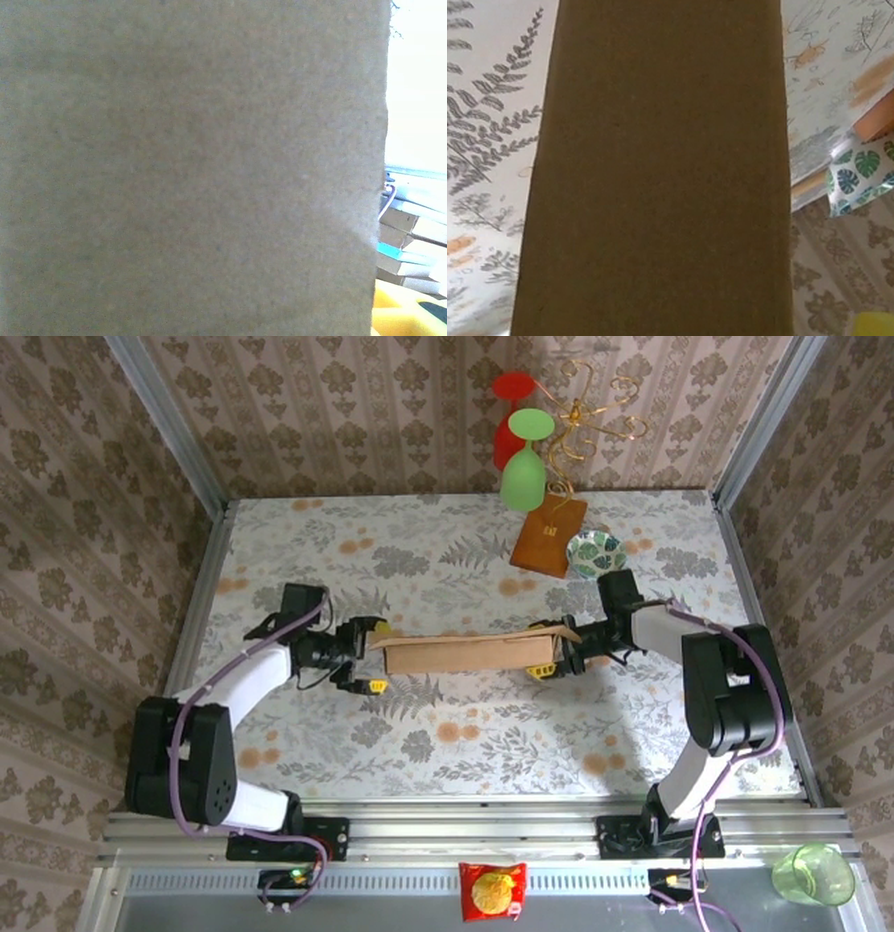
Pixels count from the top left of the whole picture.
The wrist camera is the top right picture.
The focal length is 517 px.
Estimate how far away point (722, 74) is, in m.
0.104
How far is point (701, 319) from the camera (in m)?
0.088
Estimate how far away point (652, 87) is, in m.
0.104
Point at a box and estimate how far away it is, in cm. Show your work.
Location: (652, 217)
Edges: (525, 219), (789, 219)
Size in pixels = 789 - 525 = 264 px
True size ≈ 4.9 cm
Distance from the camera = focal length × true size / size in pixels = 517 × 4.9 / 264 = 9.6 cm
